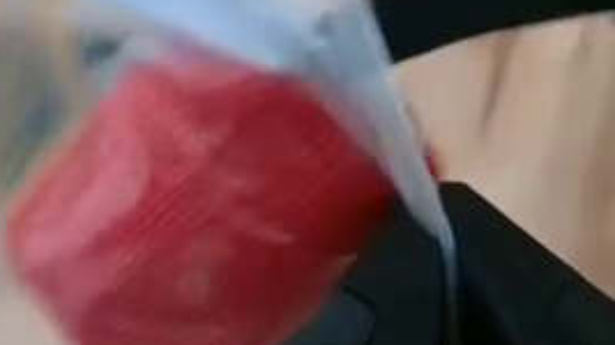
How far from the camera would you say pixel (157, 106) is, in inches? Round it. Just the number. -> 4
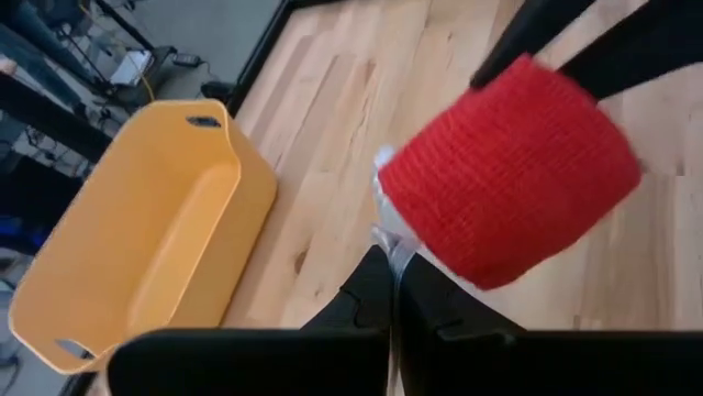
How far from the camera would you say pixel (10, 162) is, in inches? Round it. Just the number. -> 75
